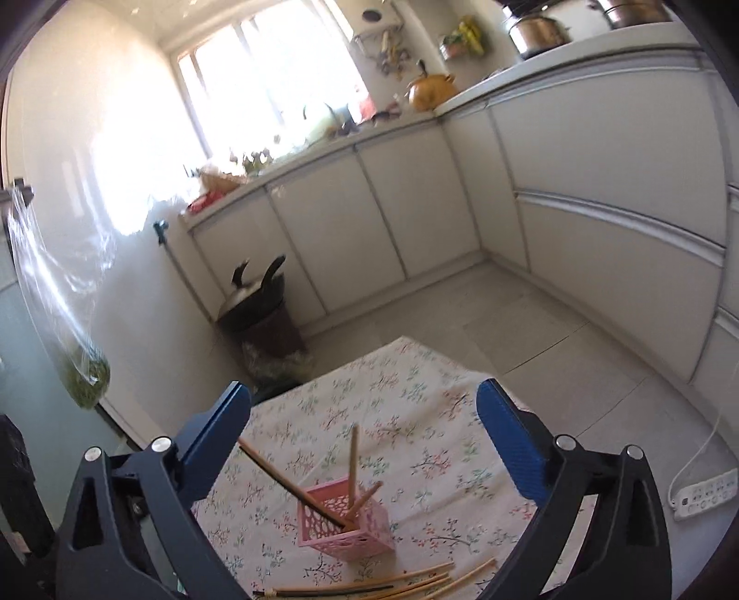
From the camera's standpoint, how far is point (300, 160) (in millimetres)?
1033

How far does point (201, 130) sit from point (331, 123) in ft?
3.090

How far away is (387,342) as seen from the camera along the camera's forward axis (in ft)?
3.682

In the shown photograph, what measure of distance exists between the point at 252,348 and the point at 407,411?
0.789 meters

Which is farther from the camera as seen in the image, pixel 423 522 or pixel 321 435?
pixel 321 435

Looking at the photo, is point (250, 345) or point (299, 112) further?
point (299, 112)

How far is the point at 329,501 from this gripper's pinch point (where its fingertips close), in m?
0.247

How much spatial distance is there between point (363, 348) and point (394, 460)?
78.1 centimetres

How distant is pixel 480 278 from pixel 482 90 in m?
0.827

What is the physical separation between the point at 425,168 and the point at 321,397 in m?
1.022

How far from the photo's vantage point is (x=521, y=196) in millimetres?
786

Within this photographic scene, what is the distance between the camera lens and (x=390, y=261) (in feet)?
4.188

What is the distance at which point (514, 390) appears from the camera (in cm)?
67.4

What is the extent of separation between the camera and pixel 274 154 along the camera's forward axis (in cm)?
153.2

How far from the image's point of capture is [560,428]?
508 mm

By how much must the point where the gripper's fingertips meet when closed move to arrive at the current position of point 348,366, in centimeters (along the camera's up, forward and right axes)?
(-9.6, 47.9, -3.7)

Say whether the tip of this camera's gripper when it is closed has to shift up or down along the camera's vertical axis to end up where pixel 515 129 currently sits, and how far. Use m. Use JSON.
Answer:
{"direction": "up", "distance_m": 0.549}

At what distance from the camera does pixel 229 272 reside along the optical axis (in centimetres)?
118.5

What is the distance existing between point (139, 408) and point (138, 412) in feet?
0.040

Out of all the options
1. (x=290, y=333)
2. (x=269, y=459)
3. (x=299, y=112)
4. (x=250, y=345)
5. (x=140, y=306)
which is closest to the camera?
(x=269, y=459)

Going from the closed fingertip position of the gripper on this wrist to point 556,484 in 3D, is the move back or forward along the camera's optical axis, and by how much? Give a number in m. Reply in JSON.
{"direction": "back", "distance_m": 0.080}

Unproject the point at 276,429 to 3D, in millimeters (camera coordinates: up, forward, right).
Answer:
(-250, 515, -176)

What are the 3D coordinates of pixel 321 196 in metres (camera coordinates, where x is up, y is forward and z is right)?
(0.452, 1.113, -0.180)

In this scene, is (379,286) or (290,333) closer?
(290,333)

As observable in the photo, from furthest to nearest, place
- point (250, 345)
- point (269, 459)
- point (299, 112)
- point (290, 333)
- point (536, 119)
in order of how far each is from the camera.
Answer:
point (299, 112), point (290, 333), point (250, 345), point (536, 119), point (269, 459)

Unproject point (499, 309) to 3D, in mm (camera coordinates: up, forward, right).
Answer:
(-16, 997, 512)

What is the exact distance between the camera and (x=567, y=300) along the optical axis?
2.654ft
